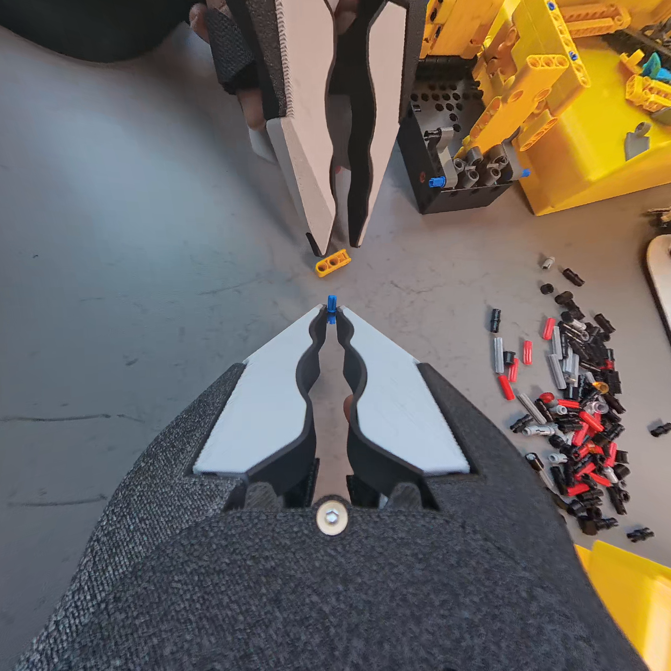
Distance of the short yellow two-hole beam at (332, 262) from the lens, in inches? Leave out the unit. 6.9
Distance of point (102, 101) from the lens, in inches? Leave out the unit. 6.5
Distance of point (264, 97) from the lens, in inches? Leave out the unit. 4.4
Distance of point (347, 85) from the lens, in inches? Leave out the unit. 5.4
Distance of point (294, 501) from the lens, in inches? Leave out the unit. 5.8
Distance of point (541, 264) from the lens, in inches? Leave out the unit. 8.3
